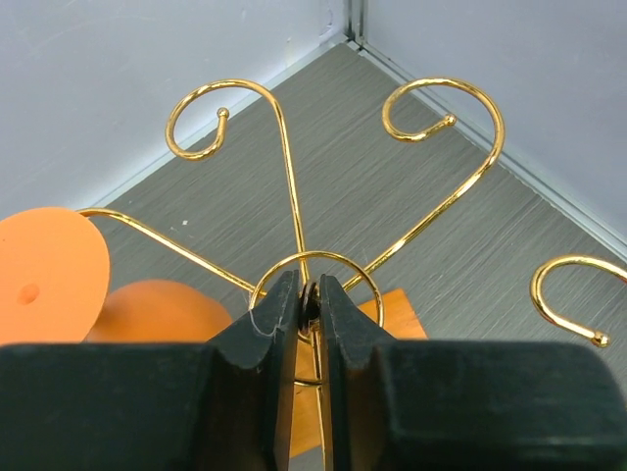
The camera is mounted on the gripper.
Operator: What distance separates point 372,262 from the camera (centimetres)? A rough figure will do. Leave out the unit.
Robot: 49
Operator: Quick check: how far is point 196,196 from point 181,241 (centimetres)? A rough figure will do. Leave out the unit.
Robot: 7
Operator: Depth of point 196,196 from the viewer (centimetres)? A rough figure will do. Leave out the unit.
Robot: 56
Operator: Camera-to-point 66,362 range (centimetres)? A rough figure will do. Leave out the unit.
Robot: 3
Operator: How far apart are point 153,319 and point 372,262 in real space, point to point (centimetres)? A rough figure will do. Leave out the unit.
Robot: 32
